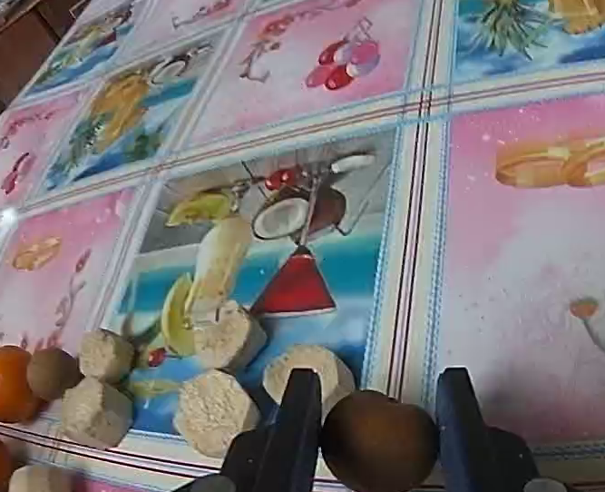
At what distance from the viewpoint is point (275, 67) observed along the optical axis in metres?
0.299

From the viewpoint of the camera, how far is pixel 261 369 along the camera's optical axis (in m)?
0.180

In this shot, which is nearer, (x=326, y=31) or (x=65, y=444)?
(x=65, y=444)

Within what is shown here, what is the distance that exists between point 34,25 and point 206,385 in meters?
1.521

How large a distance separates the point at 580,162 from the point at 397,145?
0.072 metres

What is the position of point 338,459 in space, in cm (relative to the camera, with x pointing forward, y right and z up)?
(10.9, 0.7, -4.4)

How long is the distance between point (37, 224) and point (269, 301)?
21.1 centimetres

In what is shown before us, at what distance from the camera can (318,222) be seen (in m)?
0.208

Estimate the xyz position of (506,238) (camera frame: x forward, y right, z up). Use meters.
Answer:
(0.165, 0.063, 0.002)

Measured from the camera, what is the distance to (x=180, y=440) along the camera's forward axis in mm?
180

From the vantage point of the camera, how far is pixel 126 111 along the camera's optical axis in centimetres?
36.6

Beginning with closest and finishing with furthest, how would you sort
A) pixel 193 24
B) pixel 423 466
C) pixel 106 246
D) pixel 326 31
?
1. pixel 423 466
2. pixel 106 246
3. pixel 326 31
4. pixel 193 24

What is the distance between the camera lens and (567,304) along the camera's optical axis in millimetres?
143

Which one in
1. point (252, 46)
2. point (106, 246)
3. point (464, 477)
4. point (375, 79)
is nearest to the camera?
point (464, 477)

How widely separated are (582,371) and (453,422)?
60 mm

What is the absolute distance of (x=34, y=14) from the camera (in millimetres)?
1314

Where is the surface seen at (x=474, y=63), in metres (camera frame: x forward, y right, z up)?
(0.222, 0.072, 0.079)

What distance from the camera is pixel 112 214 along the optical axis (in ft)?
0.944

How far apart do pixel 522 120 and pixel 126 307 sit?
180mm

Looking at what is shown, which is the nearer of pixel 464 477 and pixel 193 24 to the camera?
pixel 464 477

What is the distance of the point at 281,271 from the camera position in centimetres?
20.4

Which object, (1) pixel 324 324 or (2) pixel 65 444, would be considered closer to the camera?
(1) pixel 324 324

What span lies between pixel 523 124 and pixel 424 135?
39 mm
